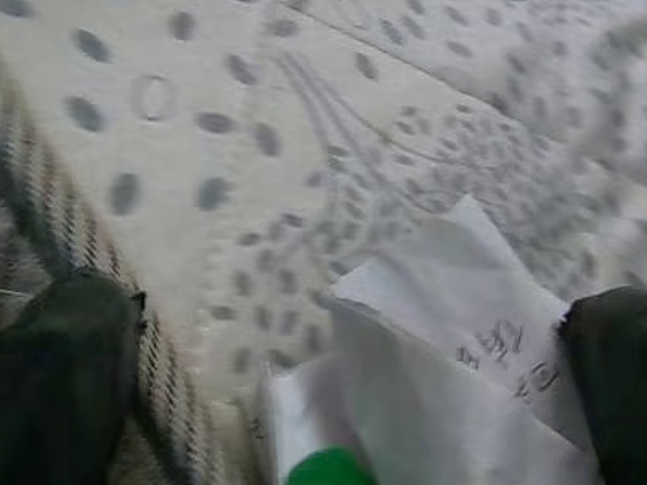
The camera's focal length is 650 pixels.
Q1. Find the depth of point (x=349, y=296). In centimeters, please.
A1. 10.6cm, roughly.

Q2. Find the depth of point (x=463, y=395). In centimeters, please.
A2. 8.5cm, roughly.

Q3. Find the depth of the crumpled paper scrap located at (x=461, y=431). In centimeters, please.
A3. 8.4cm, roughly.

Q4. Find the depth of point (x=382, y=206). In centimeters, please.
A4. 14.8cm, roughly.

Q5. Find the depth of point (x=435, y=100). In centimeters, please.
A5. 17.6cm, roughly.

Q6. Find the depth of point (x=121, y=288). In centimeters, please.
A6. 10.3cm, roughly.

